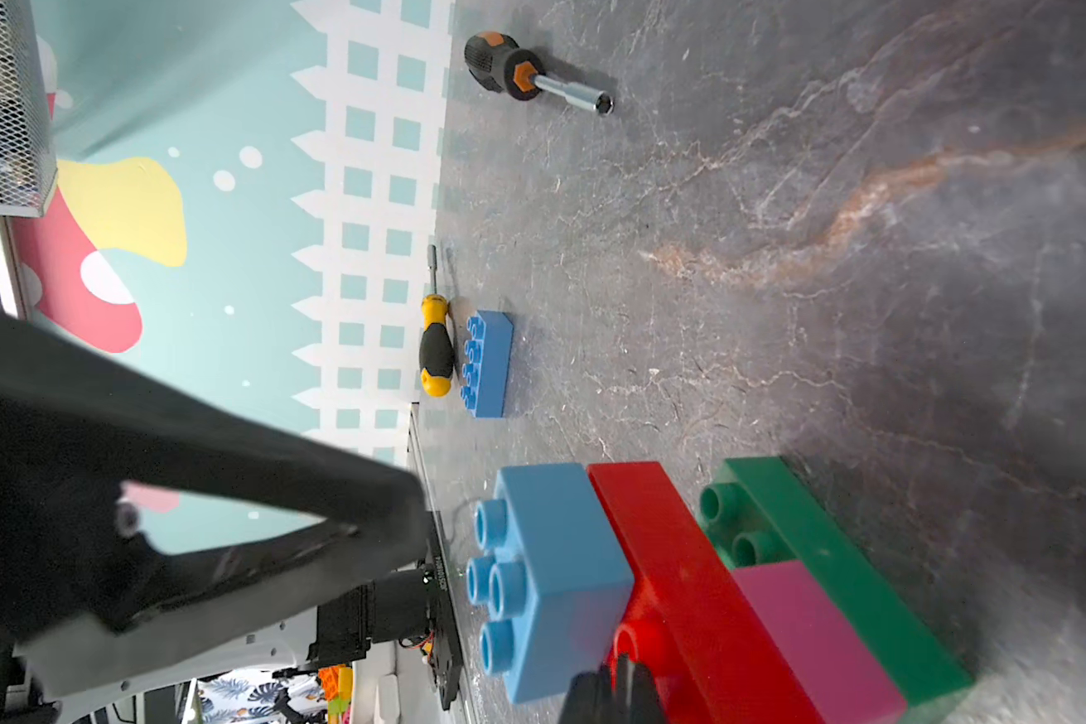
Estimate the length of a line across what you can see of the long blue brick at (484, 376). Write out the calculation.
Actual span ≈ 7.0 cm
Opposite edges: (479, 418), (492, 311)
Apparent span = √((492 - 479)² + (418 - 311)²) = 108 px
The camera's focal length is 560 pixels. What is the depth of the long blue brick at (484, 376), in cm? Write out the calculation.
Depth = focal length × actual span / apparent span = 560 × 7.0 / 108 = 36.3 cm
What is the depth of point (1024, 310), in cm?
10.0
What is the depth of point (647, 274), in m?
0.220
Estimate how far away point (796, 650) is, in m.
0.099
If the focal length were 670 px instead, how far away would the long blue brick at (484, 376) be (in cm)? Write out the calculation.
Depth = focal length × actual span / apparent span = 670 × 7.0 / 108 = 43.4 cm
